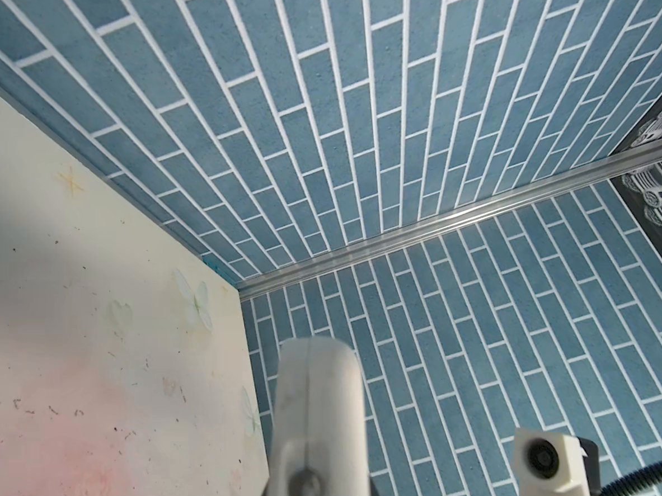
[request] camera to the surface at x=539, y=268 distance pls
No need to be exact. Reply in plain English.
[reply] The range from the camera to the surface at x=539, y=268 is 784 mm.
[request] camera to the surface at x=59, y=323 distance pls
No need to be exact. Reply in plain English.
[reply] The range from the camera to the surface at x=59, y=323 is 308 mm.
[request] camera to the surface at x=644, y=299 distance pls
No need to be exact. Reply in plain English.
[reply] The range from the camera to the surface at x=644, y=299 is 730 mm.
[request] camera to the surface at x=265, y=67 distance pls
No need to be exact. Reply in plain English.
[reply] The range from the camera to the surface at x=265, y=67 is 415 mm.
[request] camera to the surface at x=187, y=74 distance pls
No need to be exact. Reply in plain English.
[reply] The range from the camera to the surface at x=187, y=74 is 397 mm.
